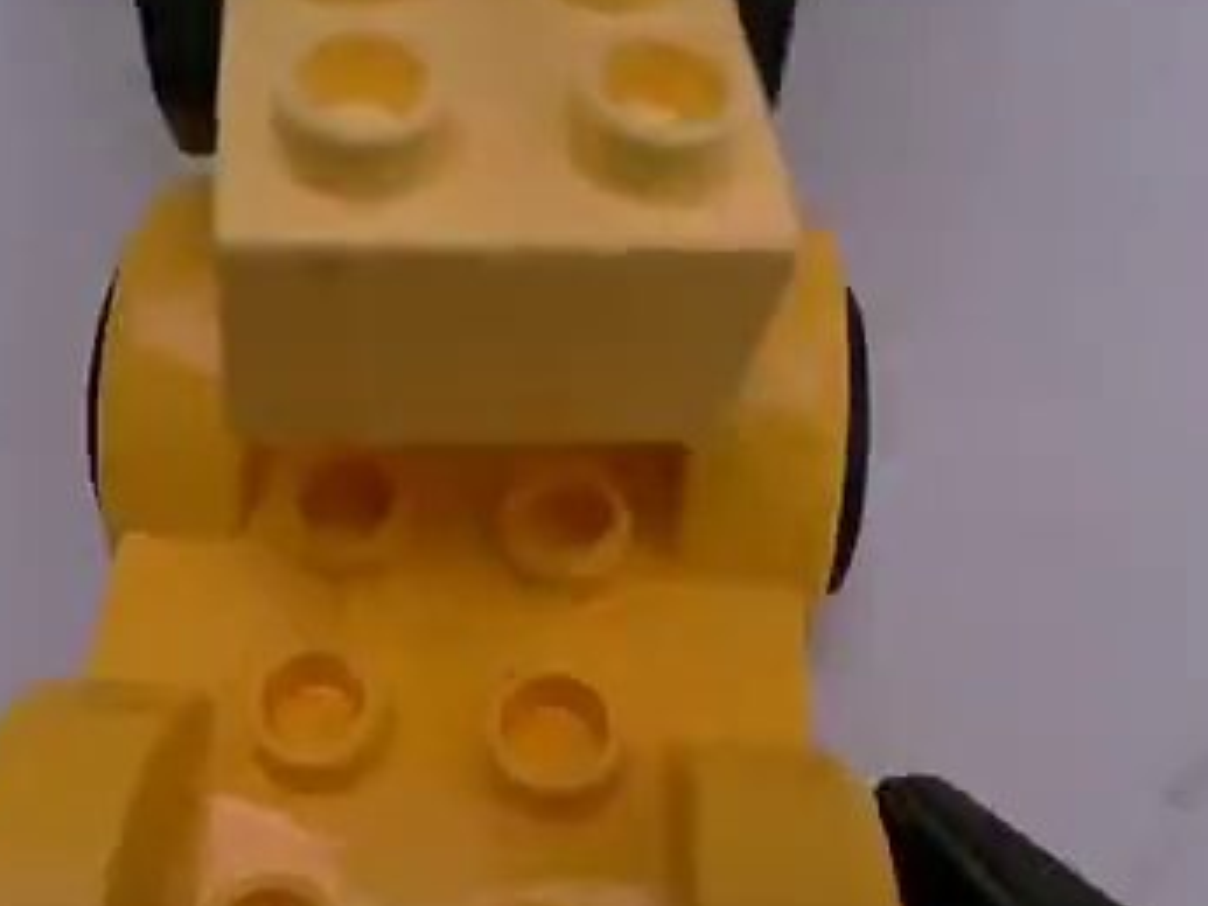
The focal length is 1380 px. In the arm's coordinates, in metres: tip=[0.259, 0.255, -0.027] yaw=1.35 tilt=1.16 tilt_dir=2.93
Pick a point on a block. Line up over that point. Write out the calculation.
Block: at (509, 222)
Spot straight below the gripper: (417, 862)
Error right in the picture ≈ 0.006 m
Error up in the picture ≈ 0.018 m
Picture right, in the arm's axes = (cos(yaw), sin(yaw)) = (cos(1.35), sin(1.35)) = (0.219, 0.976)
Picture up, in the arm's axes = (-sin(yaw), cos(yaw)) = (-0.976, 0.219)
Move = error right × picture right + error up × picture up = 0.006 × (0.219, 0.976) + 0.018 × (-0.976, 0.219) = (-0.016, 0.010) m
Target = tip + move = (0.259, 0.255) + (-0.016, 0.010) = (0.243, 0.265) m
Length of the move = √((-0.016)² + 0.010²) = 0.019 m
Lined up already (within 0.02 m)? 0.019 < 0.02, so yes
